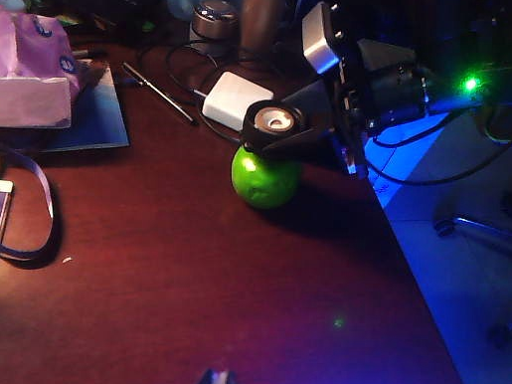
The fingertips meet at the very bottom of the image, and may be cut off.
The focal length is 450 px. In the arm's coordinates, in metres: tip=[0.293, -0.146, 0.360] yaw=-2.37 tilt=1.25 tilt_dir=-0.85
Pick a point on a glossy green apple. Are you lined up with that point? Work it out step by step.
Glossy green apple: at (265, 179)
Going straight down, the gripper lands: below the picture
Offset right in the picture ~ 0.054 m
Offset up in the picture ~ 0.310 m
Picture right, in the arm's axes = (cos(yaw), sin(yaw)) = (cos(-2.37), sin(-2.37)) = (-0.717, -0.697)
Picture up, in the arm's axes = (-sin(yaw), cos(yaw)) = (0.697, -0.717)
Move = offset right * picture right + offset up * picture up = 0.054 * (-0.717, -0.697) + 0.310 * (0.697, -0.717) = (0.177, -0.260) m
New position = tip + move = (0.293, -0.146) + (0.177, -0.260) = (0.470, -0.406) m
Distance to move = sqrt(0.177**2 + (-0.260)**2) = 0.315 m
Lined up (within 0.02 m)? 0.315 >= 0.02, so no
